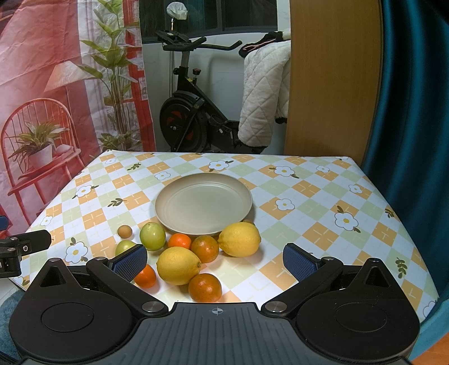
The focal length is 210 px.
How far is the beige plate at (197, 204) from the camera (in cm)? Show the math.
Real span ≈ 19.7 cm
Opposite edges: (154, 205), (251, 202)
Span in the image = √((251 − 154)² + (205 − 202)²) = 97 px
Distance from the camera = focal length × real span / span in the image = 210 × 19.7 / 97 = 42.6 cm
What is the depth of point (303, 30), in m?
0.474
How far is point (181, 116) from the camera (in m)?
1.387
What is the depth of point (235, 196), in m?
0.452
